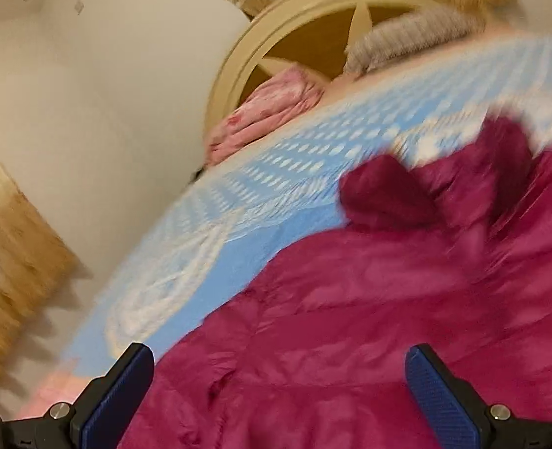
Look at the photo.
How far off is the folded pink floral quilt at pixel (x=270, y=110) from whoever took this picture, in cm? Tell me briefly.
The camera is separated from the folded pink floral quilt at pixel (x=270, y=110) by 119.5 cm.
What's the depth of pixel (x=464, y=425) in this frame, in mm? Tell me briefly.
The z-distance from the camera to pixel (x=464, y=425) is 56 mm.
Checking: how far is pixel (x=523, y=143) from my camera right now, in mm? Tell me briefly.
Along the camera's viewing axis, pixel (x=523, y=143) is 170 mm out.
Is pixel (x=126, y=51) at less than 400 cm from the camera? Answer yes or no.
Yes.
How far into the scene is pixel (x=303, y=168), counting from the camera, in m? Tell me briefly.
The distance between the lens and pixel (x=303, y=168) is 0.584 m.
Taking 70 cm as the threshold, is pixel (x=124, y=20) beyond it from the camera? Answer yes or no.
Yes.
